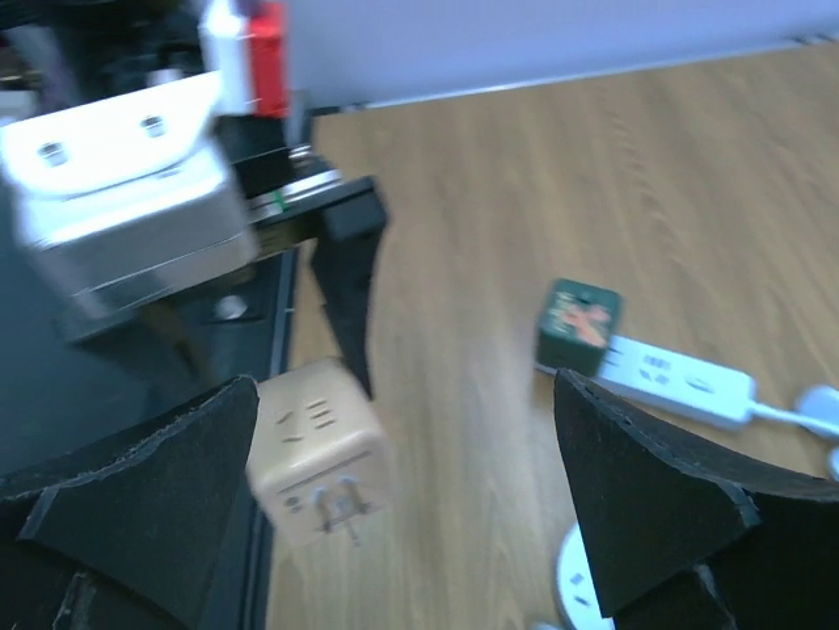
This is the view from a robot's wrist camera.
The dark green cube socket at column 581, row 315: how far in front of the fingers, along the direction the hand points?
~17.7 centimeters
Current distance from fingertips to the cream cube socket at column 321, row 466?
~8.3 centimeters
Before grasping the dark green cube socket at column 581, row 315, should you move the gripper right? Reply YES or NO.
YES
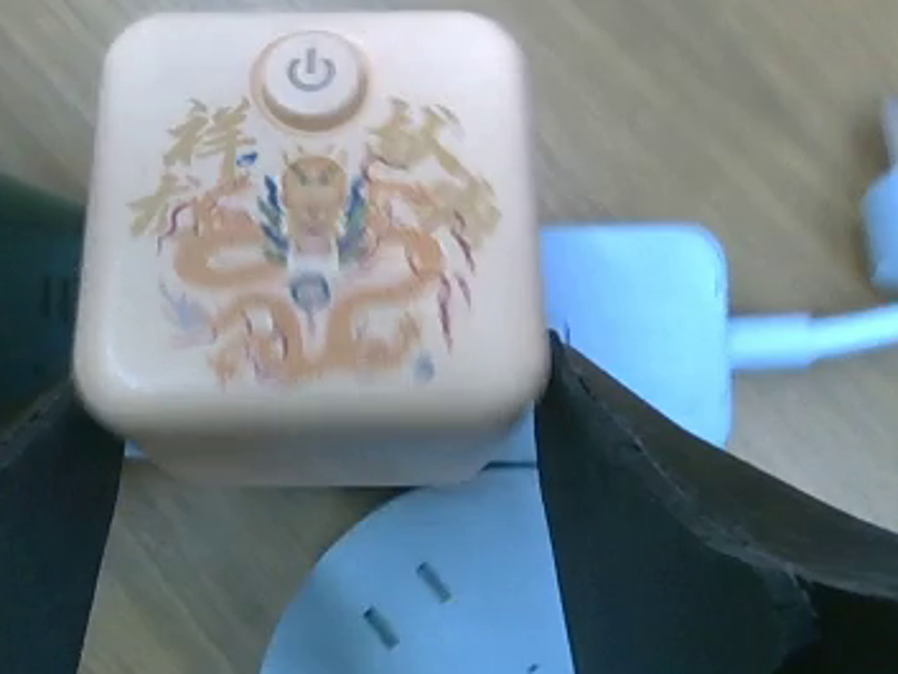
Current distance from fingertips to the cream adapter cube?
~3.2 centimeters
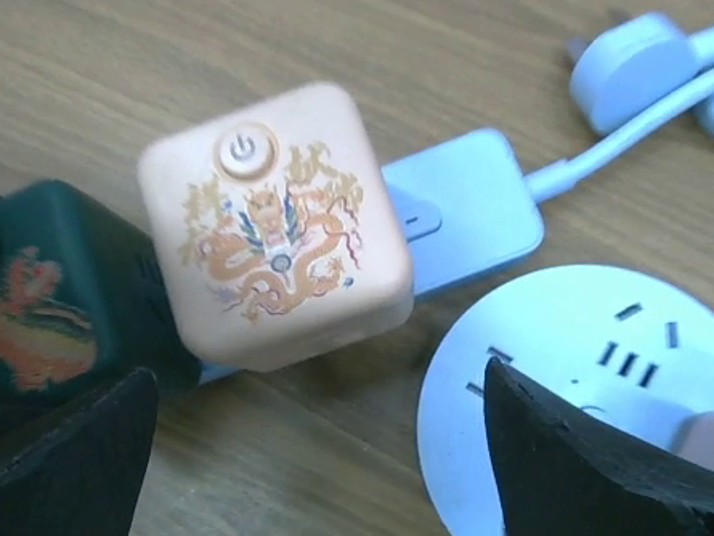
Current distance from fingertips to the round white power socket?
~9.2 centimeters
